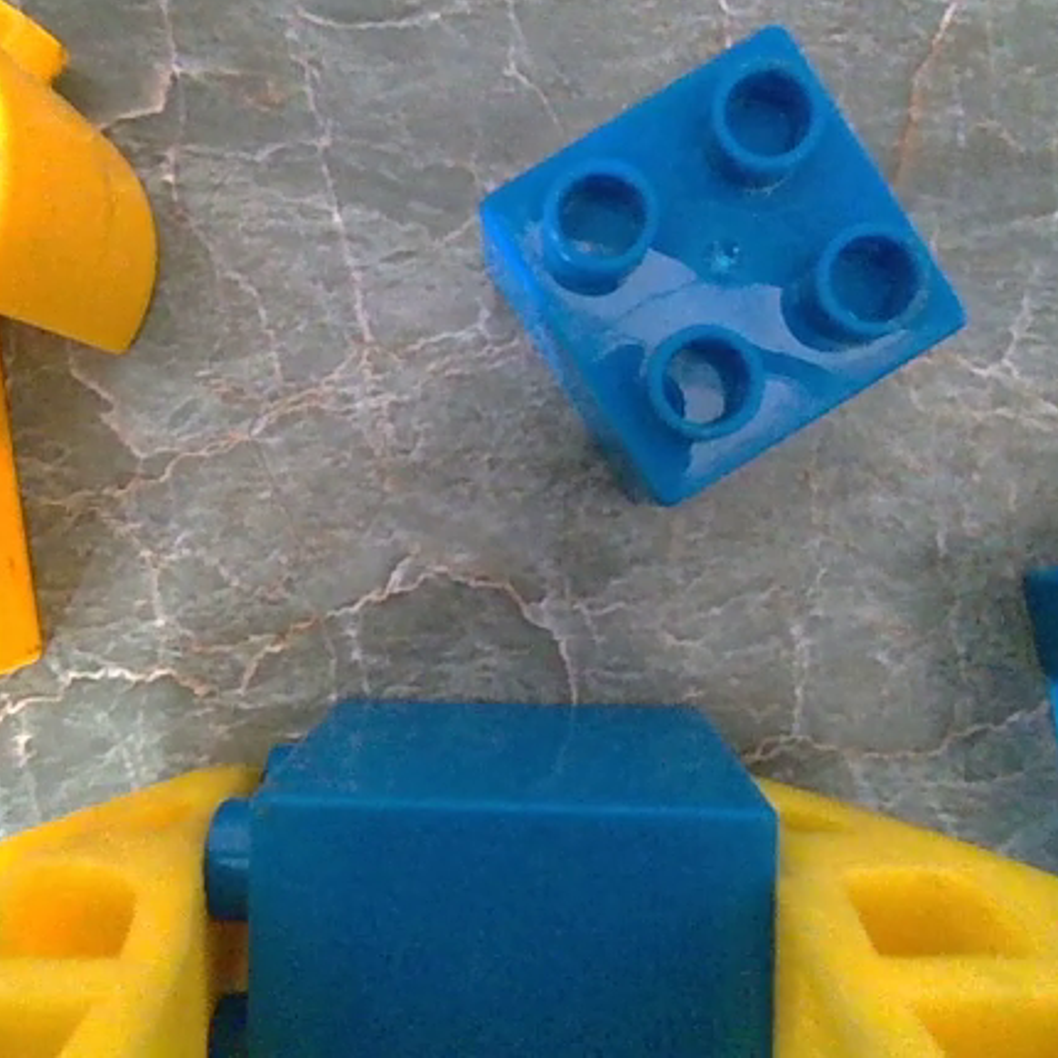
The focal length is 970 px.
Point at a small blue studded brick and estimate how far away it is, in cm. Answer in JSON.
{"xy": [712, 264], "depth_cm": 8.2}
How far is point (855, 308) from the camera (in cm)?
8.0
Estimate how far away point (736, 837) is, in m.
0.068
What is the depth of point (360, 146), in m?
0.103
